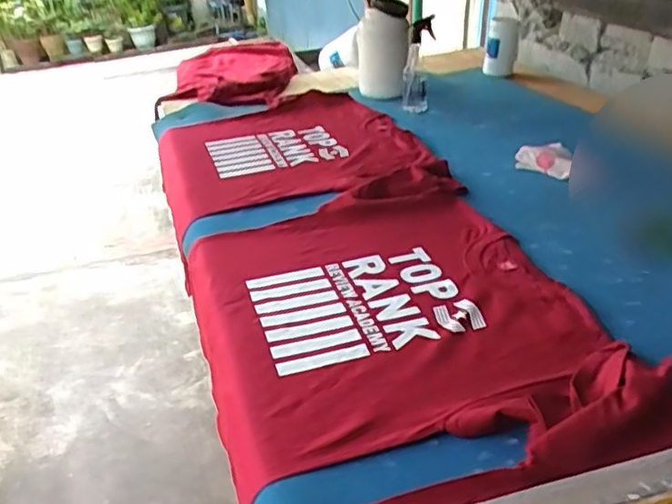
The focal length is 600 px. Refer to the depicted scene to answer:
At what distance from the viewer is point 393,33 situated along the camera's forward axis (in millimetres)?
1815

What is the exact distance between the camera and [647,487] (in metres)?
0.61

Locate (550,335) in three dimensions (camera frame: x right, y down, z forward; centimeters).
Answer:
(29.6, 11.6, 85.3)

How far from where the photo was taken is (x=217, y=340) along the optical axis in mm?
912

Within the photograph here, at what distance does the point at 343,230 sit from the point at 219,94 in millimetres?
1107

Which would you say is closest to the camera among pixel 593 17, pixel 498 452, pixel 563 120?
pixel 498 452

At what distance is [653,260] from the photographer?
1.00 m

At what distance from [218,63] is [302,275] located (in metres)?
1.60

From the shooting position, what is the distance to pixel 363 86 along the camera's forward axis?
1.94 meters

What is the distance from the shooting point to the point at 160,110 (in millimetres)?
1925

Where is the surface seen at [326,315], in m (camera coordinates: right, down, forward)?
(-0.016, 0.098, 0.925)

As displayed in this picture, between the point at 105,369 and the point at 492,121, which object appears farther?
the point at 105,369

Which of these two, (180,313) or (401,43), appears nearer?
(401,43)

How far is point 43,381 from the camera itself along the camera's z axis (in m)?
2.06

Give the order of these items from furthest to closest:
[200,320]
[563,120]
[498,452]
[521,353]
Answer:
[563,120]
[200,320]
[521,353]
[498,452]

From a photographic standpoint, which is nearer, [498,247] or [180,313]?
[498,247]

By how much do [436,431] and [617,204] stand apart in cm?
65.2

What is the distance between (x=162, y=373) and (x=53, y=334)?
535mm

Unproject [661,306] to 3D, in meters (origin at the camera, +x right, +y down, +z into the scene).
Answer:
(0.485, 0.082, 0.927)

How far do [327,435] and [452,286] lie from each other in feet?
1.19

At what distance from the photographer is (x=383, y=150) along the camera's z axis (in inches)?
59.78

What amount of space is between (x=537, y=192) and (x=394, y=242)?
0.38 meters

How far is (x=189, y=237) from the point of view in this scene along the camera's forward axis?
1.16 meters
